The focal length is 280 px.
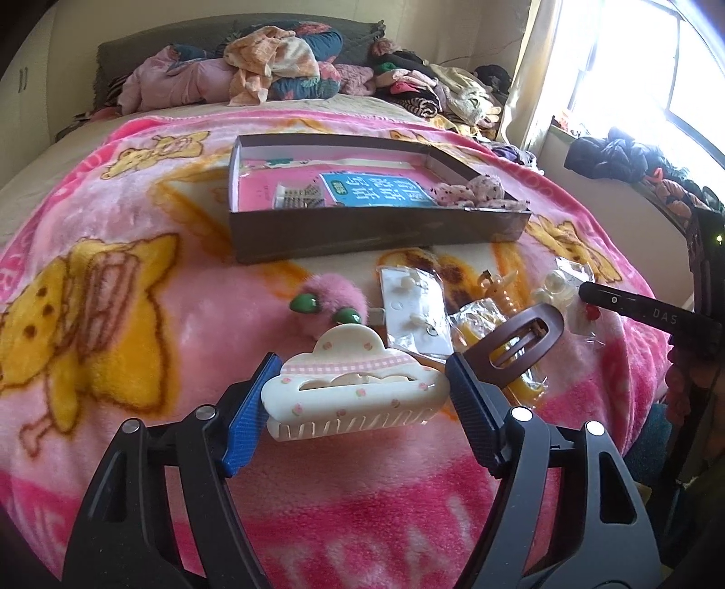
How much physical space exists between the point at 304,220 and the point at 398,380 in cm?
12.0

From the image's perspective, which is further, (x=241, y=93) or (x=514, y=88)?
(x=514, y=88)

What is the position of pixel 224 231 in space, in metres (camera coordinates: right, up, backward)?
(-0.113, 0.046, -0.205)

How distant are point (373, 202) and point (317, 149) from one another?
5.91 inches

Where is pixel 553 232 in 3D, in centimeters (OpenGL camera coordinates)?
(30.0, 8.9, -35.8)

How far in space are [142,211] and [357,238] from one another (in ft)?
0.727

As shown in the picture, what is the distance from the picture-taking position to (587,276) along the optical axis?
8.01 inches

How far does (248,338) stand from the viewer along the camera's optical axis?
14.1 centimetres

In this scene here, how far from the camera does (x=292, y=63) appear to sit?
0.854 m

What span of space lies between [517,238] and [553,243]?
0.235 ft

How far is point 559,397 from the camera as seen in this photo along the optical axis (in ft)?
0.494

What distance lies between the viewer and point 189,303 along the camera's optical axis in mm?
146

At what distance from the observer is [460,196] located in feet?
0.945

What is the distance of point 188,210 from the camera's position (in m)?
0.218

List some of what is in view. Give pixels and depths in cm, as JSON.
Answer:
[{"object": "pink pompom", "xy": [326, 295], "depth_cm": 13.6}, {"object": "pink blanket", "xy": [136, 317], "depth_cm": 12.4}, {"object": "brown box", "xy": [372, 227], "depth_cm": 20.0}, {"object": "brown hair clip", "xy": [521, 345], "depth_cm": 15.2}, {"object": "spotted scrunchie", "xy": [480, 188], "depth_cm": 29.5}, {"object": "pearl earring card", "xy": [413, 308], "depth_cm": 16.3}]

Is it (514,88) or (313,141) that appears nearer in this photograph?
(313,141)

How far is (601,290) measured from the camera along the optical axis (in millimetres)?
171

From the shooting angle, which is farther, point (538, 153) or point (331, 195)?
point (538, 153)
